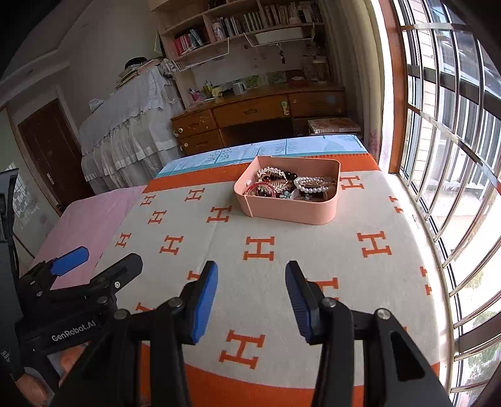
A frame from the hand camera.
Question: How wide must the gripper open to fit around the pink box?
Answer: About 7.3 in

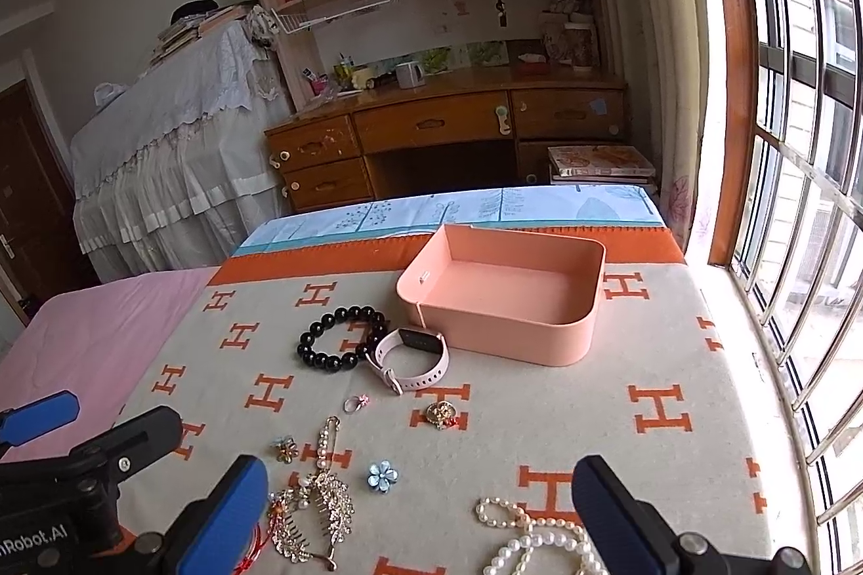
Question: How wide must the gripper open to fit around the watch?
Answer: About 2.5 in

